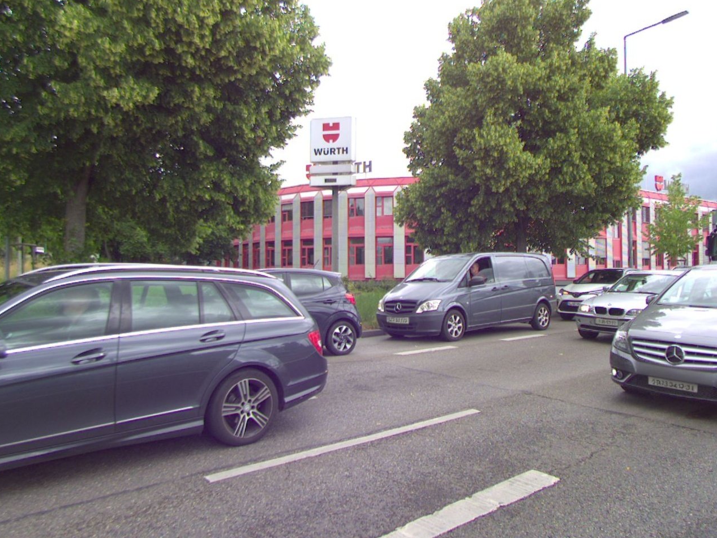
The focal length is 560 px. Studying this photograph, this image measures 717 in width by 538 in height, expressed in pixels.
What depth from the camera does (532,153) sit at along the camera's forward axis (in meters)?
18.2

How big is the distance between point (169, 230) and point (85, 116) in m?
5.17

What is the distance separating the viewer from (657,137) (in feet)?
62.3

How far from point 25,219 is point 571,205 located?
16332 millimetres

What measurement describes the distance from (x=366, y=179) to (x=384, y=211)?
2.73 m

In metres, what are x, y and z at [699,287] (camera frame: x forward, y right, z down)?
(7.67, 4.65, 0.24)

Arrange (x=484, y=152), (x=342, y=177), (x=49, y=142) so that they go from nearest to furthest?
(x=49, y=142)
(x=484, y=152)
(x=342, y=177)

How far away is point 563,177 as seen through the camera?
17.0 metres

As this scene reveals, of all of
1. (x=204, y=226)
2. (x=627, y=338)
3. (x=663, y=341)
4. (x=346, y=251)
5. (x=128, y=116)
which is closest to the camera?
(x=663, y=341)

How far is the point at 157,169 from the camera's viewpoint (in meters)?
11.5

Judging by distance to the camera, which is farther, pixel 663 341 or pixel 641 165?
pixel 641 165

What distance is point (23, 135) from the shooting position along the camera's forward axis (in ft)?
33.1

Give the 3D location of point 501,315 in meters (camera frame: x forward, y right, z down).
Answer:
(12.42, 3.16, 0.97)

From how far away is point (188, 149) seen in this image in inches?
450

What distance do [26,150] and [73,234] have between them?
229cm

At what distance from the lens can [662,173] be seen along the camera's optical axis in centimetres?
4867

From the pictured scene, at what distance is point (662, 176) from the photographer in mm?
48855

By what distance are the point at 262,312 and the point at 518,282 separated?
9.14 m

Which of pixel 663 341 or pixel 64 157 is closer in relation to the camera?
pixel 663 341

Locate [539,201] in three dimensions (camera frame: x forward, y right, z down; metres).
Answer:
(17.80, 5.75, -2.06)

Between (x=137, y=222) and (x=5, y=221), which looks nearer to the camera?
(x=5, y=221)

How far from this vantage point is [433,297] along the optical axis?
11347 millimetres

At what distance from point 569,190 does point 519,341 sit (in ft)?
29.1
